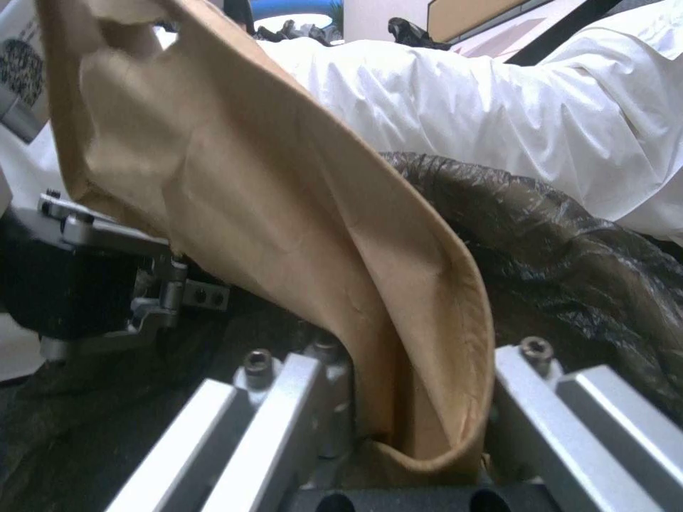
I need the actual distance from the spot at x=575, y=40 to the spot at x=510, y=101, not the on-screen one. (in cm)
Answer: 20.8 centimeters
For the log: distance between the spot at x=632, y=31 and the spot at x=634, y=159 in cm?
Answer: 16.3 centimeters
How far is the spot at x=629, y=94 from where the picture was taken in cm?
Answer: 54.1 centimeters
